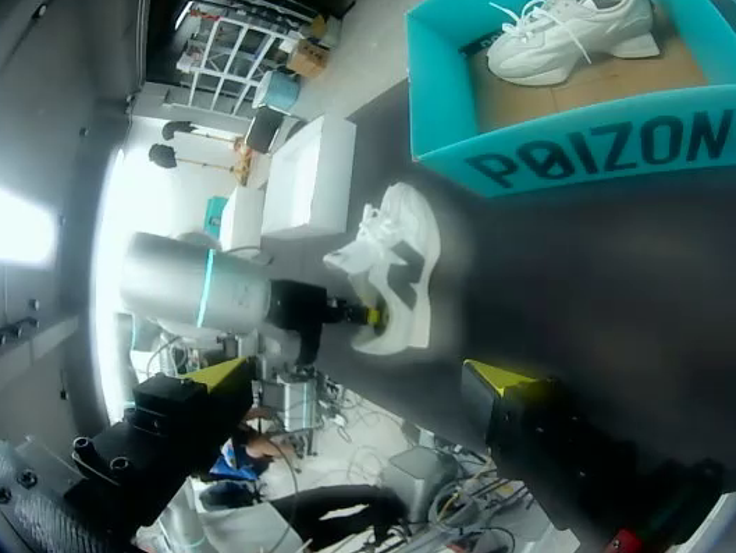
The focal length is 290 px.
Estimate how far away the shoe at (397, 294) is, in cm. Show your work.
Physical span ≈ 25.5 cm
Endpoints: (368, 205), (416, 348)
Span in the image = √((416 - 368)² + (348 - 205)²) = 151 px
Distance = focal length × physical span / span in the image = 290 × 25.5 / 151 = 49.0 cm
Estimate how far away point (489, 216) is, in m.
0.397
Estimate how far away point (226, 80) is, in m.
3.749
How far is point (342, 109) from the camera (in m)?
2.380
